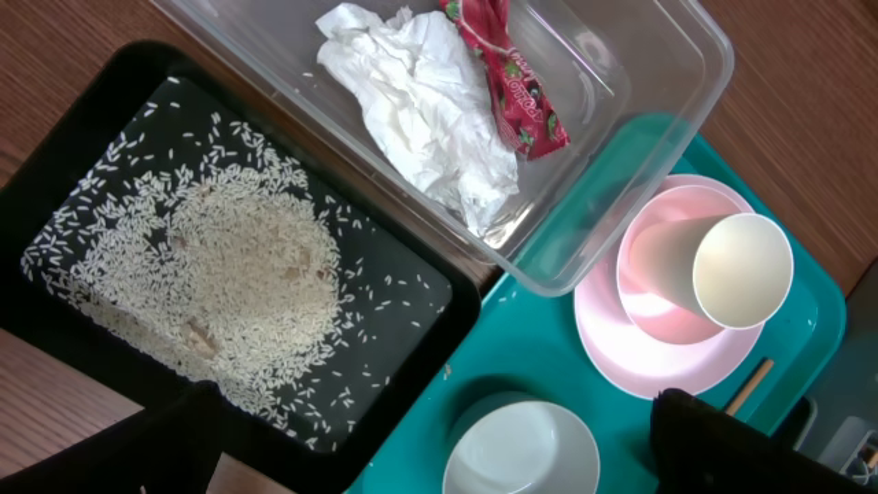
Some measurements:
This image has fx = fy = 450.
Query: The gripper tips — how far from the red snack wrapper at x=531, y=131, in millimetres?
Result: Around 230 millimetres to the red snack wrapper at x=531, y=131.
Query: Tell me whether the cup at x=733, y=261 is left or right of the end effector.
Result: For the cup at x=733, y=261, it's right.
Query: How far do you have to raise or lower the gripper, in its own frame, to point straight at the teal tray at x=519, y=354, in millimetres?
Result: The up/down move of the end effector in its own frame that lines it up with the teal tray at x=519, y=354 is 164 millimetres down.
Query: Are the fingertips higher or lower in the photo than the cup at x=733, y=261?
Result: In the photo, the fingertips appear lower than the cup at x=733, y=261.
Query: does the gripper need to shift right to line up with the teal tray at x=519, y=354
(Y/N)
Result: Y
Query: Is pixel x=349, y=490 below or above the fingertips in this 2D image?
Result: Pixel x=349, y=490 appears below the fingertips in the 2D image.
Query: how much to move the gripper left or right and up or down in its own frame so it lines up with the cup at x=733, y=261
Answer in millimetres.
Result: To center the cup at x=733, y=261 on the tool axis, the gripper moves 201 millimetres right and 70 millimetres down.
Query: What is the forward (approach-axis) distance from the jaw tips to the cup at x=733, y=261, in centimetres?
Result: Approx. 19.9 centimetres.
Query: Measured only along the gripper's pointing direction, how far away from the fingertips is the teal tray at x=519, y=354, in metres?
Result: Still 0.215 metres.
